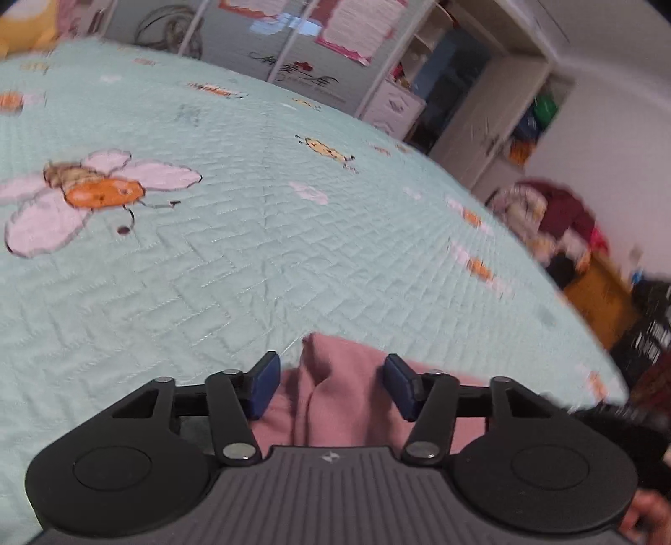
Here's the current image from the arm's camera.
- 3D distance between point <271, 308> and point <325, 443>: 4 inches.
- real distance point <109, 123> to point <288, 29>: 77 inches.
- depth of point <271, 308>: 7 inches.
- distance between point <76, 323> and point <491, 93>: 129 inches.
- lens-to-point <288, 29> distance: 60 inches.
